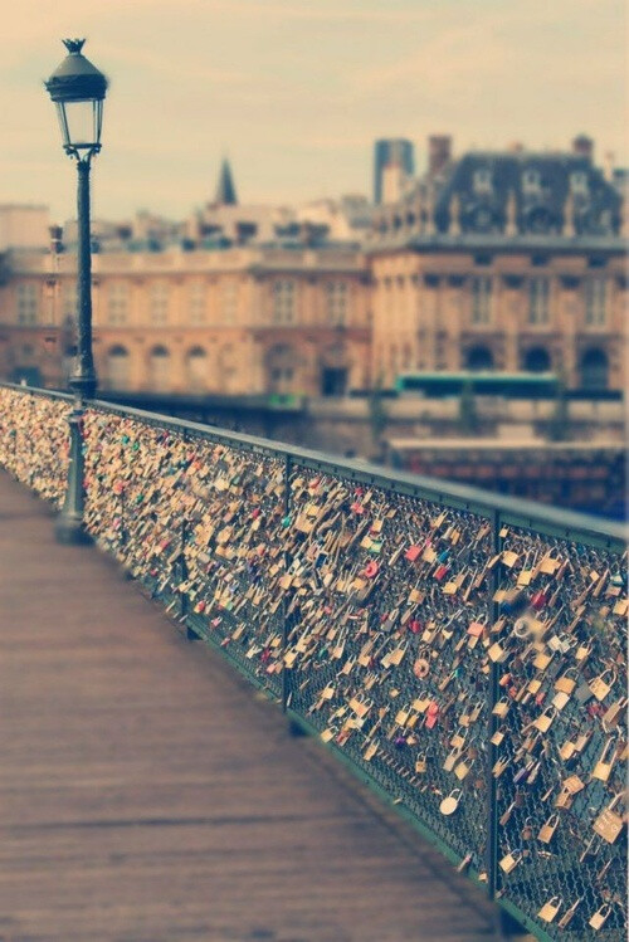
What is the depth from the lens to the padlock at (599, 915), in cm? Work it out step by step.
Opposite edges: (609, 904), (592, 929)
Real size across the line of sight ≈ 9.4 cm
Size in the image = √((609 − 592)² + (929 − 904)²) = 30 px
Focal length ≈ 1790 px
Depth = focal length × real size / size in the image = 1790 × 9.4 / 30 = 560.9 cm
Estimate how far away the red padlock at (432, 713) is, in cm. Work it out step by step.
Opposite edges: (434, 701), (428, 729)
Real size across the line of sight ≈ 10.9 cm
Size in the image = √((434 − 428)² + (729 − 701)²) = 29 px
Depth = focal length × real size / size in the image = 1790 × 10.9 / 29 = 672.8 cm
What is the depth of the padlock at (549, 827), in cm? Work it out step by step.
Opposite edges: (555, 814), (541, 843)
Real size across the line of sight ≈ 10.4 cm
Size in the image = √((555 − 541)² + (843 − 814)²) = 32 px
Depth = focal length × real size / size in the image = 1790 × 10.4 / 32 = 581.8 cm
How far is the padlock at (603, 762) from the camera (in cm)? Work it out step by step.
Opposite edges: (614, 737), (597, 780)
Real size across the line of sight ≈ 13.9 cm
Size in the image = √((614 − 597)² + (780 − 737)²) = 46 px
Depth = focal length × real size / size in the image = 1790 × 13.9 / 46 = 540.9 cm
